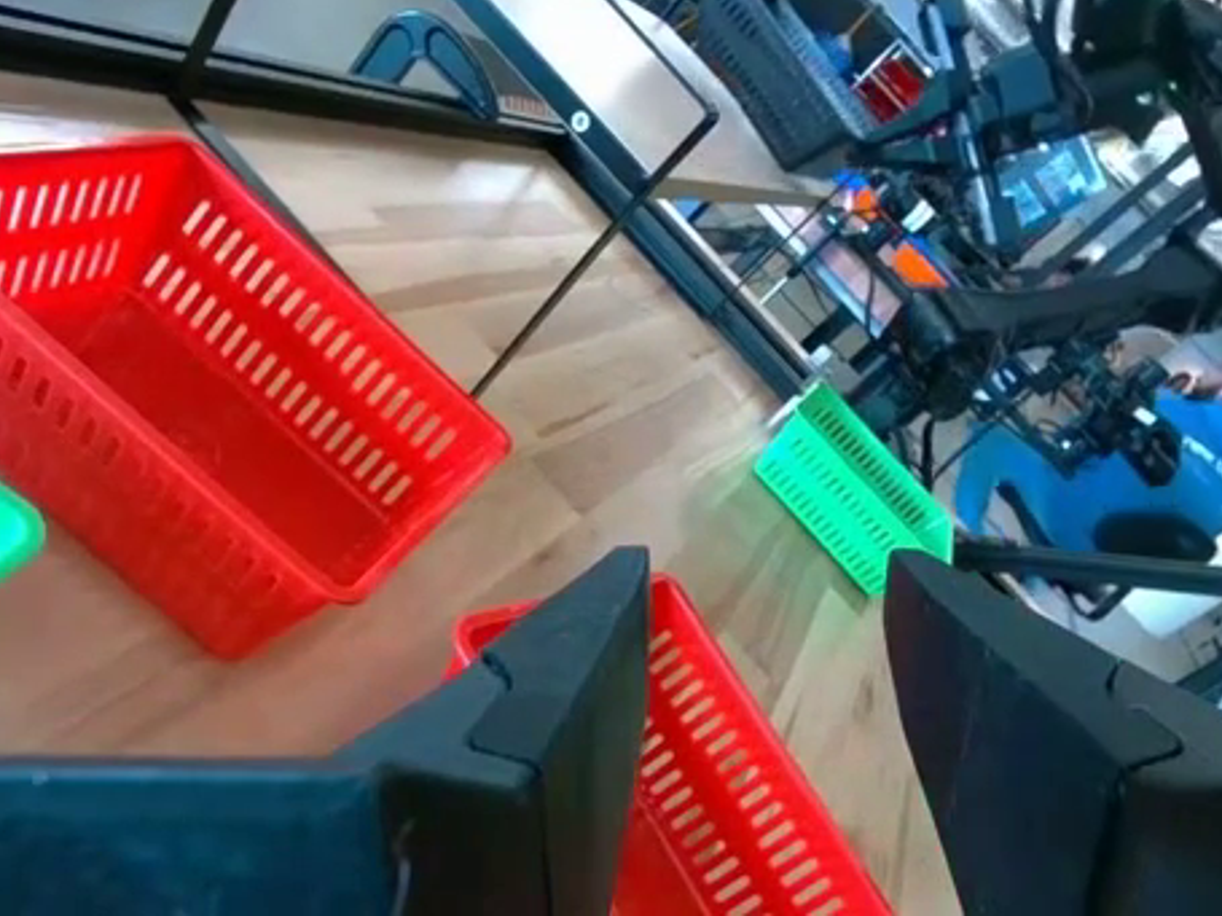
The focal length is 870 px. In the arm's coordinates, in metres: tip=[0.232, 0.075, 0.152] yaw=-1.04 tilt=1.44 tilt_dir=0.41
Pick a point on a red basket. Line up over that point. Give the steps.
Red basket: at (739, 753)
Where the gripper would land: below the picture
Error right in the picture ~ 0.121 m
Error up in the picture ~ 0.126 m
Picture right, in the arm's axes = (cos(yaw), sin(yaw)) = (cos(-1.04), sin(-1.04)) = (0.506, -0.862)
Picture up, in the arm's axes = (-sin(yaw), cos(yaw)) = (0.862, 0.506)
Move = error right * picture right + error up * picture up = 0.121 * (0.506, -0.862) + 0.126 * (0.862, 0.506) = (0.170, -0.041) m
Target = tip + move = (0.232, 0.075) + (0.170, -0.041) = (0.402, 0.034) m
Distance to move = sqrt(0.170**2 + (-0.041)**2) = 0.175 m
Lined up before the move (within 0.02 m)? 0.175 >= 0.02, so no
